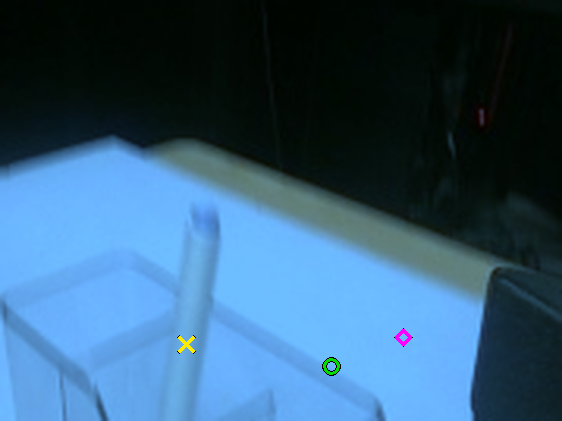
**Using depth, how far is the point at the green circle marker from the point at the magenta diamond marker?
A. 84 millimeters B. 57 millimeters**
B.

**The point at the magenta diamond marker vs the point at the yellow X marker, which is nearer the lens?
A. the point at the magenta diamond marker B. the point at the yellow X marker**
B.

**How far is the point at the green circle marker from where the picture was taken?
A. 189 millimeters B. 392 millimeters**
B.

